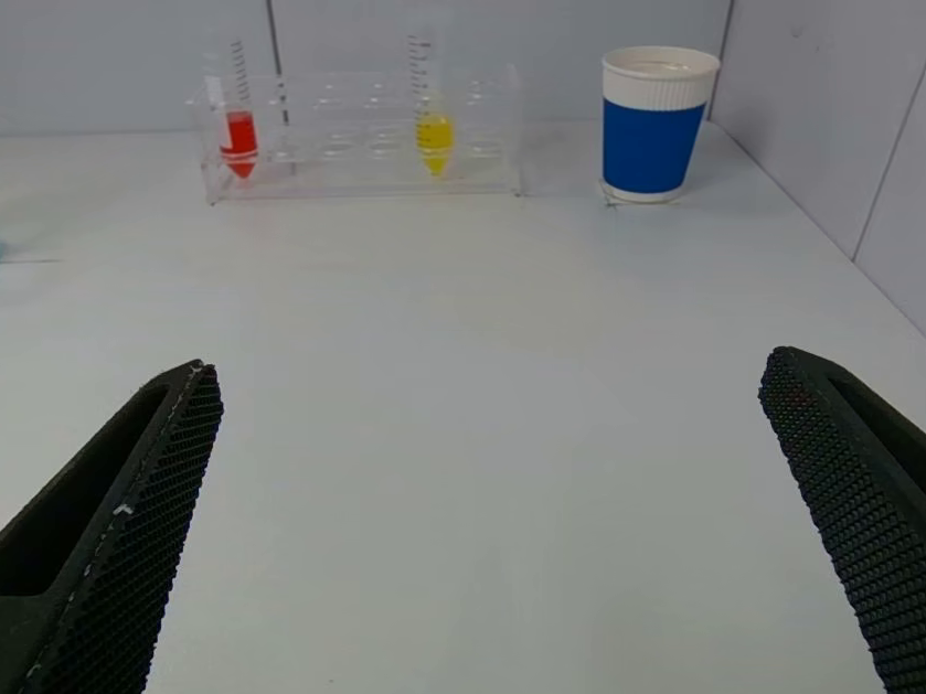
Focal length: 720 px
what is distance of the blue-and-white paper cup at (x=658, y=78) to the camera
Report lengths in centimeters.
44.7cm.
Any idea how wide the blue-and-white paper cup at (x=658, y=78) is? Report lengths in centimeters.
6.2cm.
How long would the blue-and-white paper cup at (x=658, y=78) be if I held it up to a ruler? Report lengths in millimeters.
108mm.
